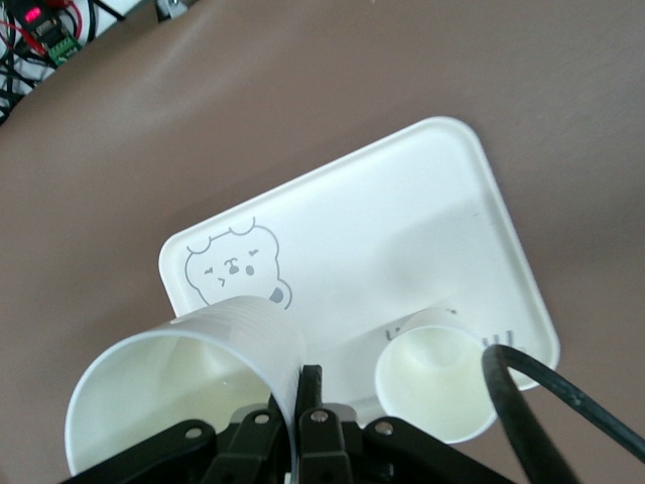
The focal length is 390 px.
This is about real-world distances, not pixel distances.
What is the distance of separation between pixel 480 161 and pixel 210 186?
0.780ft

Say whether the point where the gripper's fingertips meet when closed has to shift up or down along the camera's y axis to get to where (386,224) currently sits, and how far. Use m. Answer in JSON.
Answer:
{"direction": "up", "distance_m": 0.076}

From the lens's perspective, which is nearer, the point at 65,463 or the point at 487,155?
the point at 487,155

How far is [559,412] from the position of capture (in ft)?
0.98

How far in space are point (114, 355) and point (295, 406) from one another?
6.4 centimetres

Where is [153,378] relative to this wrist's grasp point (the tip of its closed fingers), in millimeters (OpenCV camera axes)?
(-62, -3, 0)

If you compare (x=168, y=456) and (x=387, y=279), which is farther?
(x=387, y=279)

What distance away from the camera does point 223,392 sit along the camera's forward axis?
0.630 feet

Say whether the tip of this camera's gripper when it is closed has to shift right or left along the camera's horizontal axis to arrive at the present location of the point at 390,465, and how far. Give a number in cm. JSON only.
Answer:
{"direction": "right", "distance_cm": 2.8}

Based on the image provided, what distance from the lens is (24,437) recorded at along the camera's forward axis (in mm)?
468

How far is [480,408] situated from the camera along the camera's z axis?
27.4 cm

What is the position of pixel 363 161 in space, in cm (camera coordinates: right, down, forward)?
(3.2, -6.8, 32.5)

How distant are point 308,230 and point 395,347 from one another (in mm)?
122

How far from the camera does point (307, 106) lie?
0.34 m

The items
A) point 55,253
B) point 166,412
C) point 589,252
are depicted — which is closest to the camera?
point 166,412

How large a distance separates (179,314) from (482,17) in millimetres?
363

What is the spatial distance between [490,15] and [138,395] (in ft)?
1.10

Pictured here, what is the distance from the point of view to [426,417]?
0.931ft

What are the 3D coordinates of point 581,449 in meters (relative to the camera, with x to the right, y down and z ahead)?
(0.196, 0.158, 0.296)

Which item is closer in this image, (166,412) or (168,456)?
(168,456)

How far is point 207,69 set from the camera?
0.36 meters

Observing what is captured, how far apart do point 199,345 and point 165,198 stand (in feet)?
0.76

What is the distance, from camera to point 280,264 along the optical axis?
13.94 inches

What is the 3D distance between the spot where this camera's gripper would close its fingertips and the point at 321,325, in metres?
0.18

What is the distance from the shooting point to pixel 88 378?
0.13 metres

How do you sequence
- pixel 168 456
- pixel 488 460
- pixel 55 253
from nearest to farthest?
1. pixel 168 456
2. pixel 488 460
3. pixel 55 253

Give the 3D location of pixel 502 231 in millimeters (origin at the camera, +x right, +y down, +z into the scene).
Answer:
(136, -9, 298)
